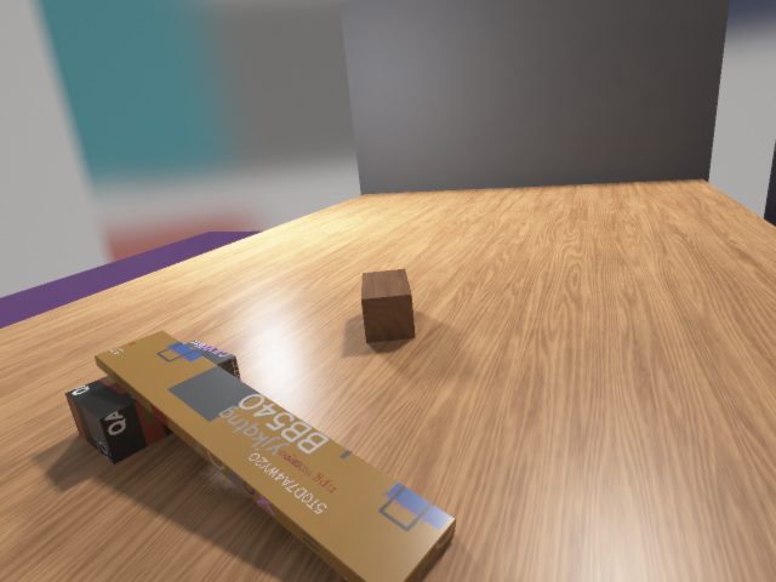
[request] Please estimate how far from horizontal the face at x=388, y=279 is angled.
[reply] 0°
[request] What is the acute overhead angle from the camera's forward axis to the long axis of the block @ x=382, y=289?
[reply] 0°
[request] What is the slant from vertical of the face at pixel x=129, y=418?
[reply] 0°
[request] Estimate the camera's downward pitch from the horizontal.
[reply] 18°
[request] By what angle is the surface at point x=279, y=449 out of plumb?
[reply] 81°
